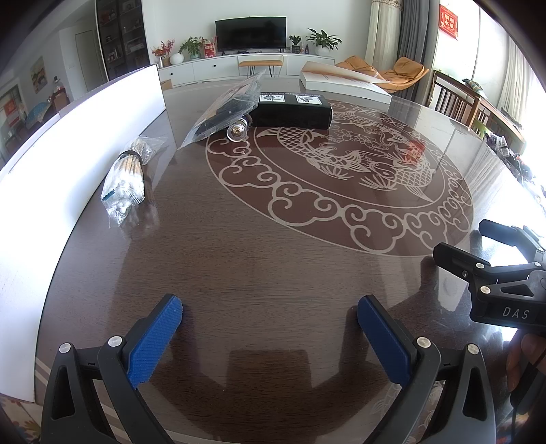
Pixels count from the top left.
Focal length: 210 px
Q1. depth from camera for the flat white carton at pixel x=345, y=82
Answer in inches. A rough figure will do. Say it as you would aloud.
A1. fourteen inches

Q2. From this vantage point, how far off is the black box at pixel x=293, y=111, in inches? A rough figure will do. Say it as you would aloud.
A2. nine inches

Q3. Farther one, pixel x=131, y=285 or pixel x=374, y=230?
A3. pixel x=374, y=230

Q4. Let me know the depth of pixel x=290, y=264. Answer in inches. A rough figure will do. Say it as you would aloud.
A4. five inches

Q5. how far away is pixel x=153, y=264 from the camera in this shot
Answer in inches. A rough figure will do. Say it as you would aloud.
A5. five inches

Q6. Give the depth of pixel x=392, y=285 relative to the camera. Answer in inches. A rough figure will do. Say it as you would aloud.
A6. five inches

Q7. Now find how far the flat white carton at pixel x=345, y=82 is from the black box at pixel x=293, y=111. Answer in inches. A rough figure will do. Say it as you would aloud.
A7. eleven inches

